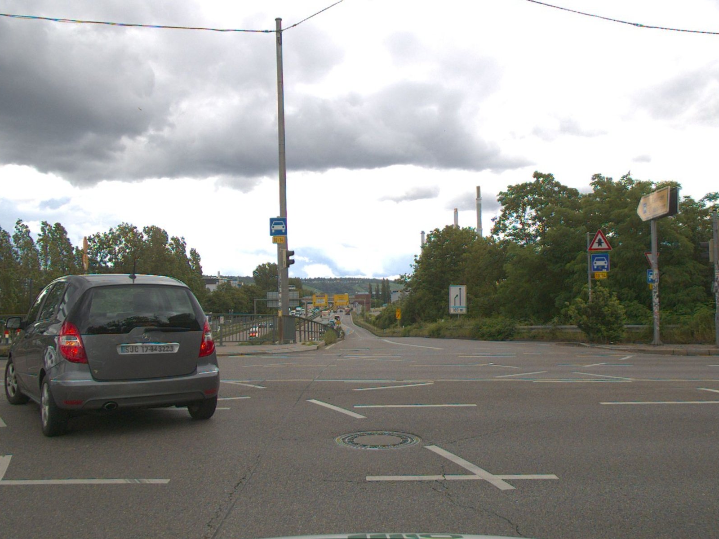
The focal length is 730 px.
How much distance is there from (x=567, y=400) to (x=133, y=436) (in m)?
5.26

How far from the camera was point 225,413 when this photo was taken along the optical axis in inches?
299

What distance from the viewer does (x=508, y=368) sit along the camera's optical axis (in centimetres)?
1385

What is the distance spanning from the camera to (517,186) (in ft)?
185

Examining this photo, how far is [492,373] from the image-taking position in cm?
1273

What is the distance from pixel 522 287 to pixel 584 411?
1518 inches

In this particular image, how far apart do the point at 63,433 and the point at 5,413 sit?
7.57 feet

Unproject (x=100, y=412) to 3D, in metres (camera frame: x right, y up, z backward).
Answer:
(-2.42, -1.27, -6.81)

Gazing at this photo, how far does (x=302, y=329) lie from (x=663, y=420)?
2310 centimetres

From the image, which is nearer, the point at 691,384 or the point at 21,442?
the point at 21,442

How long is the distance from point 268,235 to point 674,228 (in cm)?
2071

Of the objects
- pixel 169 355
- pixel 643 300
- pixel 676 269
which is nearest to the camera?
pixel 169 355

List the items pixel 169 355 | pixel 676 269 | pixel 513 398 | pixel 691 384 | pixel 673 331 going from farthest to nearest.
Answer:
1. pixel 676 269
2. pixel 673 331
3. pixel 691 384
4. pixel 513 398
5. pixel 169 355

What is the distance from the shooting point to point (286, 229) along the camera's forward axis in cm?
2499

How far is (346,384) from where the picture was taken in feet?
37.0

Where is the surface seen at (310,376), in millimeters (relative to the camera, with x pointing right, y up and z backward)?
(-851, -1764, -12613)

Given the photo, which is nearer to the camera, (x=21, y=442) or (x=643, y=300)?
(x=21, y=442)

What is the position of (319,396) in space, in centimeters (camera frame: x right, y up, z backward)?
(-53, -160, -958)

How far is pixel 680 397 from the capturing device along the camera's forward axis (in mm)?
9078

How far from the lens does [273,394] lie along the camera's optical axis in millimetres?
9947

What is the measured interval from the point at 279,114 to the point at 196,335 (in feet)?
71.3

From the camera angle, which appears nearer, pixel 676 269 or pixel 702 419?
pixel 702 419

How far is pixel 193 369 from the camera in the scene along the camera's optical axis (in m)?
7.23
